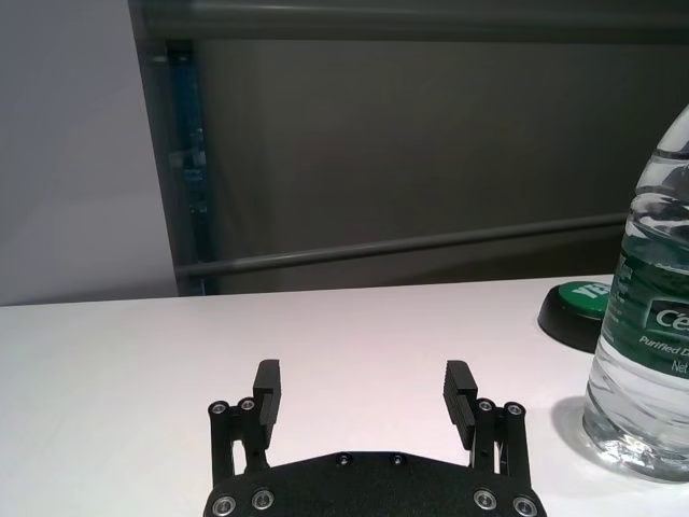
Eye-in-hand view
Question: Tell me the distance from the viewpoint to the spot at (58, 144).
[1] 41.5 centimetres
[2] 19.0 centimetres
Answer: [1] 41.5 centimetres

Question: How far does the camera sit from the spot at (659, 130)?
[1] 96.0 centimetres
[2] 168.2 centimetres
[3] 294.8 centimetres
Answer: [1] 96.0 centimetres

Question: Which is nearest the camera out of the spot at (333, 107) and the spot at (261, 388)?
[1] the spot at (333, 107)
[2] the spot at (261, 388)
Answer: [2] the spot at (261, 388)

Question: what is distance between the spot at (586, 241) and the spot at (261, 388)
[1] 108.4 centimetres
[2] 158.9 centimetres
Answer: [1] 108.4 centimetres

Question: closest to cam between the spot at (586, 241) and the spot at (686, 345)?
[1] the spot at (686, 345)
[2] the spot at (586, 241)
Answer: [1] the spot at (686, 345)

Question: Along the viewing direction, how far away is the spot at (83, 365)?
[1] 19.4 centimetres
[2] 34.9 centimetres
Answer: [2] 34.9 centimetres

